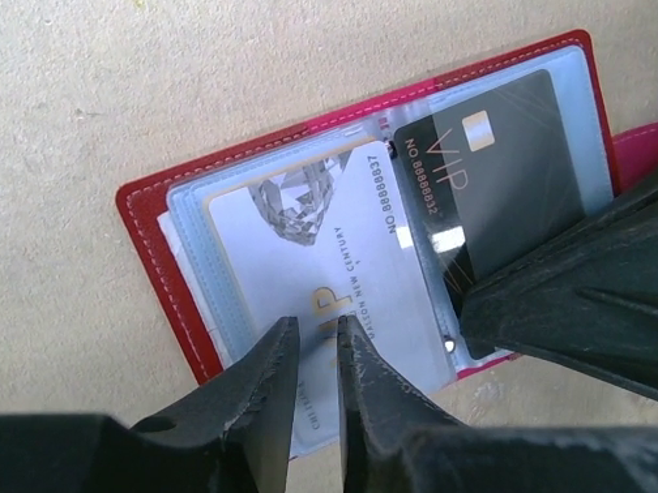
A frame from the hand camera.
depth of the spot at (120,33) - 13.7 cm
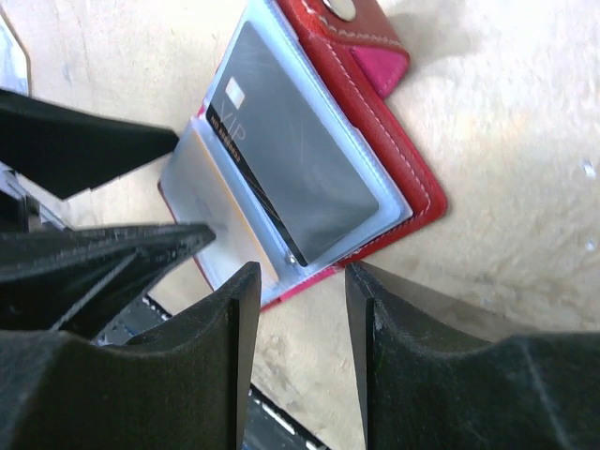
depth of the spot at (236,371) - 9.2 cm
